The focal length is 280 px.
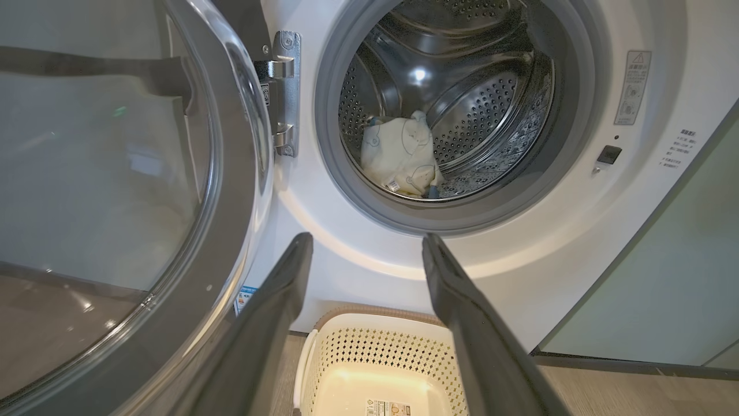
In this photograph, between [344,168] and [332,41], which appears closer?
[332,41]

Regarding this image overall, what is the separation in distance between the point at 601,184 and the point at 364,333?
42.6 cm

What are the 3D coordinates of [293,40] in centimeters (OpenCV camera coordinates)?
(-7.7, -16.6, 28.9)

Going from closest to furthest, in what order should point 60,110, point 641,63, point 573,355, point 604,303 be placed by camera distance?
point 641,63 → point 60,110 → point 604,303 → point 573,355

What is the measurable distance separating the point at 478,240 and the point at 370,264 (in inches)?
6.58

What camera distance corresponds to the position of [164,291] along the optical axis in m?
0.250

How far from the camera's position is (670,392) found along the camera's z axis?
0.592 metres

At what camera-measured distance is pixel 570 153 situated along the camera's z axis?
0.337m

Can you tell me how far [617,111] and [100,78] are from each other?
587 millimetres

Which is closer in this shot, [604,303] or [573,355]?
[604,303]

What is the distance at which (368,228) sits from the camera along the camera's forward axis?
0.423 m

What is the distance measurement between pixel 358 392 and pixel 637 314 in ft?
1.647

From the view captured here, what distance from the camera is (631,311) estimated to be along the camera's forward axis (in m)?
0.464

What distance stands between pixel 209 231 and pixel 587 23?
16.15 inches

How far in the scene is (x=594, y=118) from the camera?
313 mm

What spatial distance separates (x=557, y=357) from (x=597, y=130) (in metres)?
0.499

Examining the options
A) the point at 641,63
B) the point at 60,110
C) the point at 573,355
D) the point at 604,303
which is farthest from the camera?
the point at 573,355

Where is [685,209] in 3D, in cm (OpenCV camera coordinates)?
(41.3, 1.0, 35.1)

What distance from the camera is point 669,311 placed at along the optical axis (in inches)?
18.13

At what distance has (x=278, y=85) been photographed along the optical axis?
0.303 metres

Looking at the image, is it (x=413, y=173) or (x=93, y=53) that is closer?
(x=93, y=53)

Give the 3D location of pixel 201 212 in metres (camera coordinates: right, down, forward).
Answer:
(-0.153, 0.010, 0.259)

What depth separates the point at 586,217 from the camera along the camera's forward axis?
0.372m
